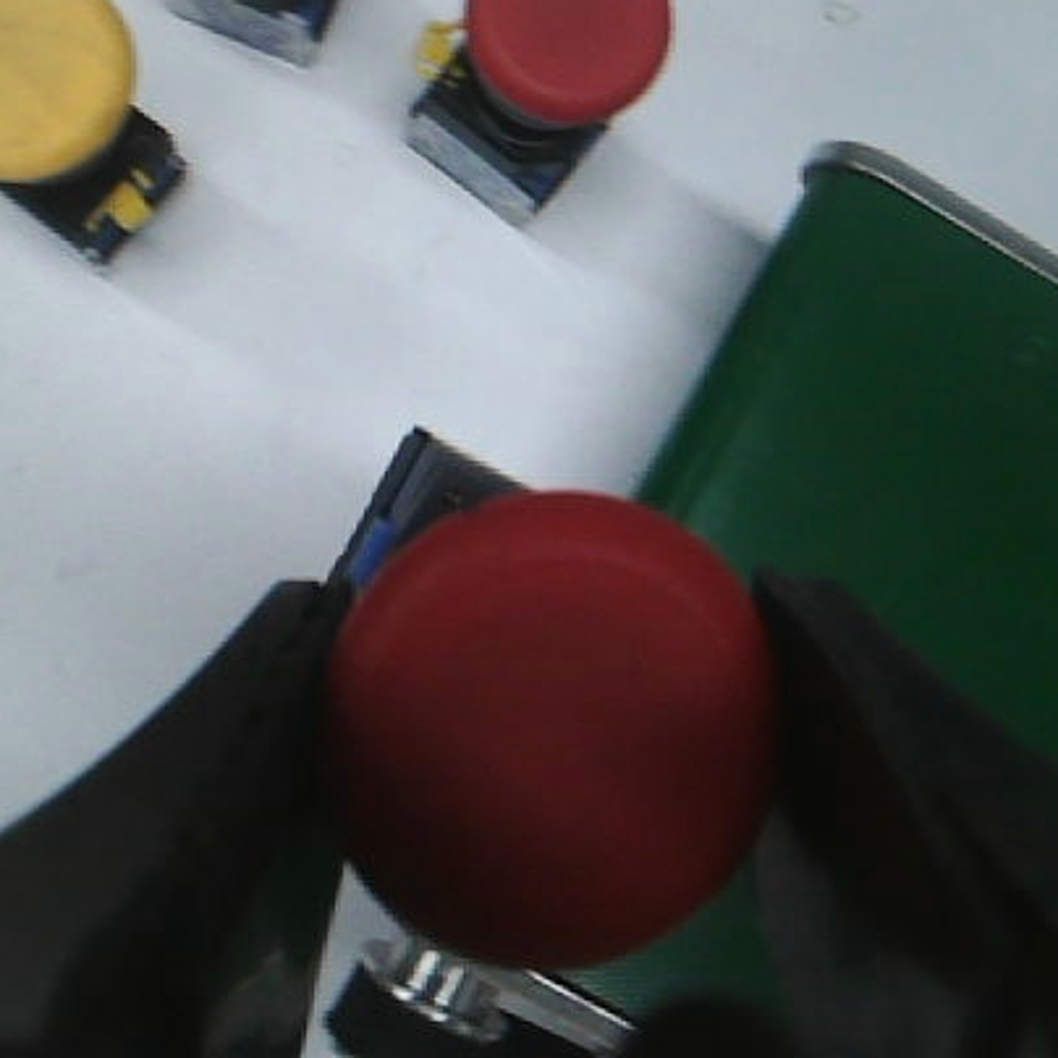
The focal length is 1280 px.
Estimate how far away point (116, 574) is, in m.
0.274
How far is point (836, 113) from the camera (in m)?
0.317
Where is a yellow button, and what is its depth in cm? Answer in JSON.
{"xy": [14, 51], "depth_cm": 21.4}
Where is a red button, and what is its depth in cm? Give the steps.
Location: (569, 3)
Edge pixels: (467, 22), (669, 22)
Apparent size = 669 - 467 = 202 px
Actual size ≈ 3.6 cm
Depth = focal length * actual size / apparent size = 1280 * 3.6 / 202 = 22.8 cm
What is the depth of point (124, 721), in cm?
27.0
